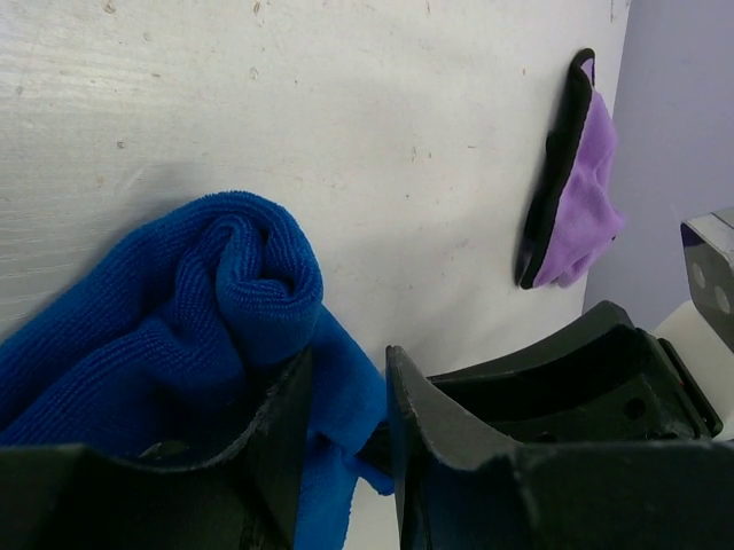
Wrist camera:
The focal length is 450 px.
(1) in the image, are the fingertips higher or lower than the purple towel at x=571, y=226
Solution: Lower
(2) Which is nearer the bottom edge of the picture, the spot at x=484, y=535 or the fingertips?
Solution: The spot at x=484, y=535
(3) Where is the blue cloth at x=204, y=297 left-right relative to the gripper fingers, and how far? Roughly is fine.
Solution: 3 cm to the left
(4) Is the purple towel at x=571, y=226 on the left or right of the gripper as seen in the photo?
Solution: Right
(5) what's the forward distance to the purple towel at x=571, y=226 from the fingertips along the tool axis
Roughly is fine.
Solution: ~18 cm
